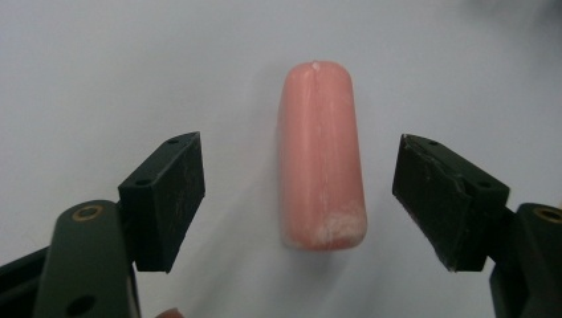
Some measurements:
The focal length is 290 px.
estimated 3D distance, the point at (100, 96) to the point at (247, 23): 10.1cm
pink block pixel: (321, 159)
